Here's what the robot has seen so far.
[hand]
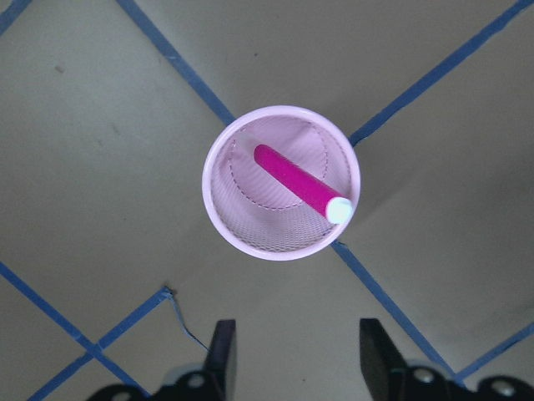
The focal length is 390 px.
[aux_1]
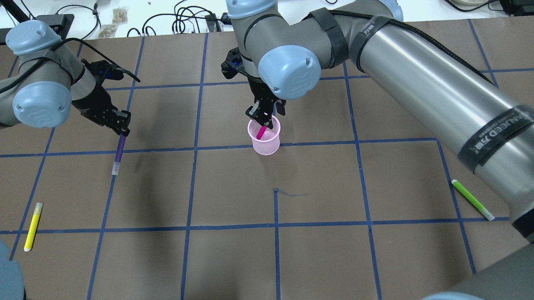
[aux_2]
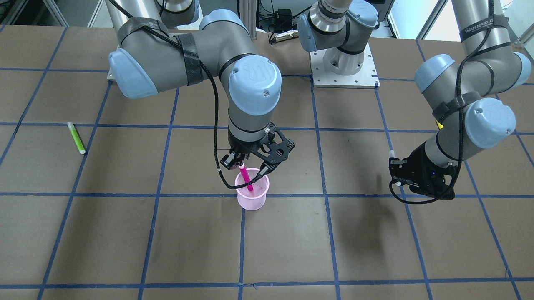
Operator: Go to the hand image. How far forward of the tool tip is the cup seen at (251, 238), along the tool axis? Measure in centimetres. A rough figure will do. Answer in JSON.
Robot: {"estimate_cm": 9}
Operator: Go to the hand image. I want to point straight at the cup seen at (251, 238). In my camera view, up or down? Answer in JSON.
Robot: {"estimate": "up"}
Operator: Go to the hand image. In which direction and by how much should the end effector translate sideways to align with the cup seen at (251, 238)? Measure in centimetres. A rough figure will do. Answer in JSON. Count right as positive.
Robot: {"right_cm": -2}
